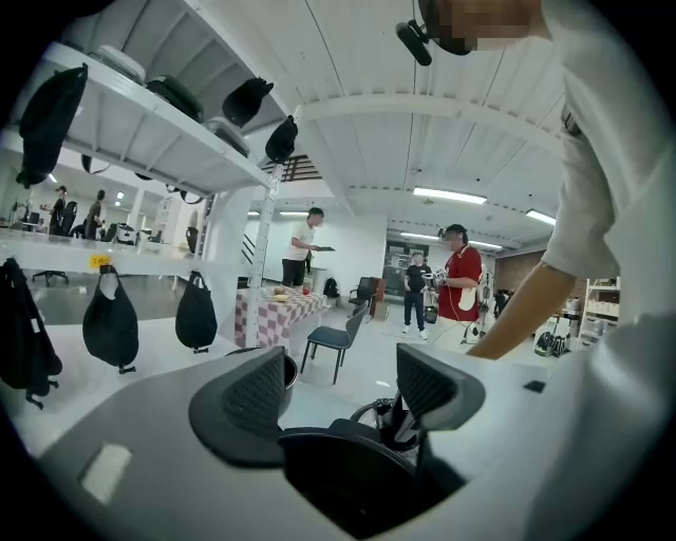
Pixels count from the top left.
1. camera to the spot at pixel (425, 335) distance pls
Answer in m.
2.81m
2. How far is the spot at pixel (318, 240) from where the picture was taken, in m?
4.65m
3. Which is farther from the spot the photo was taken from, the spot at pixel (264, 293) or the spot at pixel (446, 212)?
The spot at pixel (446, 212)
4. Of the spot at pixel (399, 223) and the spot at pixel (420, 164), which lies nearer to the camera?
The spot at pixel (420, 164)
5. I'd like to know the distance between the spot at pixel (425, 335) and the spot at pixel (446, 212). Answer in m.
2.98m
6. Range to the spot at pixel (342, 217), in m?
4.59m
